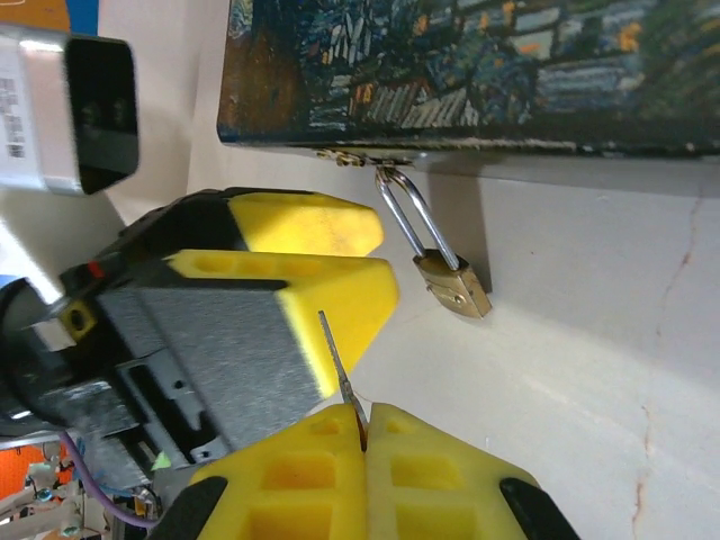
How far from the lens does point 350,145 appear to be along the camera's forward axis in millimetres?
126

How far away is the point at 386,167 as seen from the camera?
0.155 meters

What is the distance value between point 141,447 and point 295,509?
96 mm

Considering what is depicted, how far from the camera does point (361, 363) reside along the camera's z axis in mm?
269

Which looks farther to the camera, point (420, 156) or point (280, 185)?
point (280, 185)

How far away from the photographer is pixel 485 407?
0.188 metres

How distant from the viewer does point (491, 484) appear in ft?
0.203

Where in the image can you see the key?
(341, 377)

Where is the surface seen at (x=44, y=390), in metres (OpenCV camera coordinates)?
(-0.104, 0.040, 0.145)

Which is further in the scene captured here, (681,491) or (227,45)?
(227,45)

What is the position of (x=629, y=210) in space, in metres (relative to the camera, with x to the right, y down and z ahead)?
(0.088, -0.019, 0.142)

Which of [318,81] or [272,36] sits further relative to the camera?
[272,36]

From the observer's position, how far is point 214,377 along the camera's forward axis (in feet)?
0.385

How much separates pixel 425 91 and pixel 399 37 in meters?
0.019

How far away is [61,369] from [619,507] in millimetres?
175

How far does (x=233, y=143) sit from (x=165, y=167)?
556 mm

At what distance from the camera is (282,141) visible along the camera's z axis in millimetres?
165

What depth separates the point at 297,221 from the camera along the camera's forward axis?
18.0cm
